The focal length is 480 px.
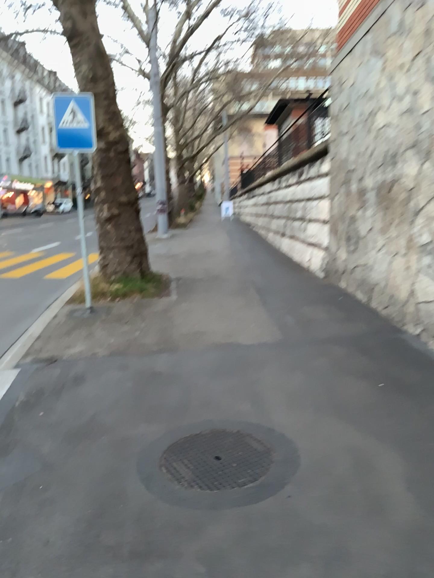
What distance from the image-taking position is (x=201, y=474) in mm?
2680

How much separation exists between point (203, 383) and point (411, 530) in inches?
81.2

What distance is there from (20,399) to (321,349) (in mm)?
2643

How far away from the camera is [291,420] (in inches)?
128

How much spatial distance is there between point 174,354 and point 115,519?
240cm

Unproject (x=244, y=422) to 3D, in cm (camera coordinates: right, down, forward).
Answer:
(19, 94, 326)

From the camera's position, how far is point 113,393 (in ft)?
12.7

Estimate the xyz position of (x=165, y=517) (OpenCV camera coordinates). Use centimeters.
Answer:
(-25, 114, 235)

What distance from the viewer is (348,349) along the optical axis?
14.7ft

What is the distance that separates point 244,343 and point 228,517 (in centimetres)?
262

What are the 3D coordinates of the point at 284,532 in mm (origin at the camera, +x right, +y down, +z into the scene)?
(311, 1131, 2180)

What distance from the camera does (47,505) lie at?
98.5 inches

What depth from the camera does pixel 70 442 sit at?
123 inches

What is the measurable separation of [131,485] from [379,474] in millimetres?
1340

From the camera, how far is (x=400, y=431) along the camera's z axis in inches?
119

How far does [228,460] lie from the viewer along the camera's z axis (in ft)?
9.18

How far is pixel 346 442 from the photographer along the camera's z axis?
2.92 meters
